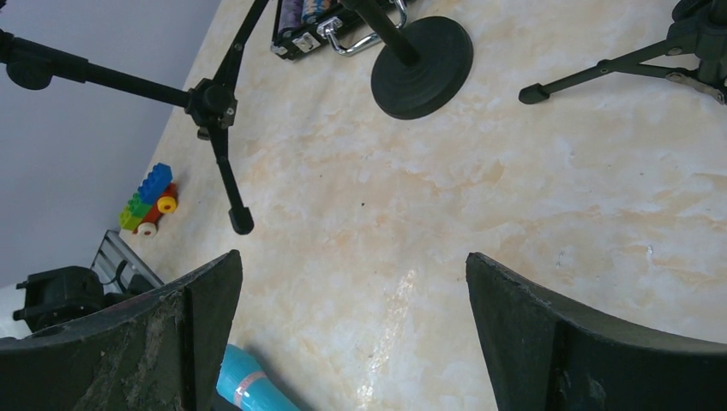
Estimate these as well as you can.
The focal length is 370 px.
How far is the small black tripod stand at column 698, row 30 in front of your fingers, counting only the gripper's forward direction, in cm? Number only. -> 11
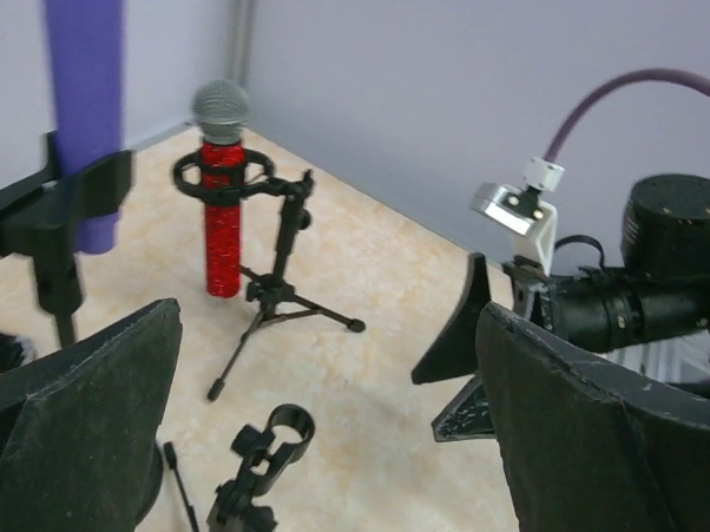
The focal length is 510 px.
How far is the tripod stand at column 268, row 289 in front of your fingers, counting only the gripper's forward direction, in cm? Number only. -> 23
